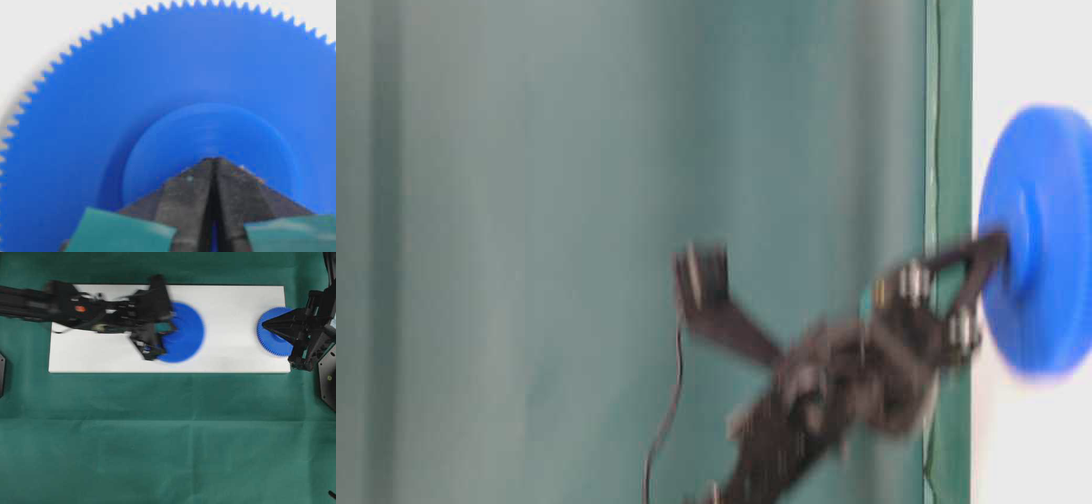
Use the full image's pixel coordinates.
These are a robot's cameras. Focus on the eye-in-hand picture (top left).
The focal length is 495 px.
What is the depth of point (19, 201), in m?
0.147
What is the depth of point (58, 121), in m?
0.149
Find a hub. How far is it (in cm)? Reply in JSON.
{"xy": [211, 145], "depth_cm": 15.4}
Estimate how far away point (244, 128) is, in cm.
15.5
